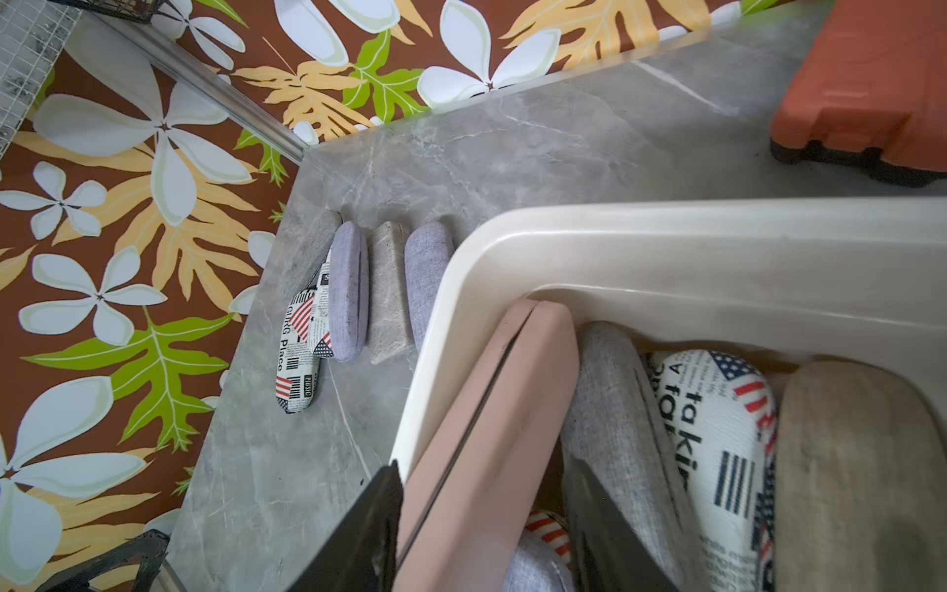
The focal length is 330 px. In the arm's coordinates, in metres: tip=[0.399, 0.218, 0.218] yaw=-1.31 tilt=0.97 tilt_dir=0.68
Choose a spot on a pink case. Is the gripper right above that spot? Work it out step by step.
Pink case: pixel (486, 436)
Where the gripper would land: (607, 458)
Gap right in the picture ≈ -0.021 m
Gap up in the picture ≈ 0.013 m
Picture right, in the arm's axes = (cos(yaw), sin(yaw)) = (cos(-1.31), sin(-1.31)) = (0.258, -0.966)
Picture up, in the arm's axes = (-sin(yaw), cos(yaw)) = (0.966, 0.258)
Move = gap right * picture right + gap up * picture up = -0.021 * (0.258, -0.966) + 0.013 * (0.966, 0.258) = (0.007, 0.024) m
Goal = tip + move = (0.399, 0.218) + (0.007, 0.024) = (0.406, 0.242) m
Length of the move = sqrt(0.007^2 + 0.024^2) = 0.025 m
Lined up (within 0.02 m)? 0.025 >= 0.02, so no
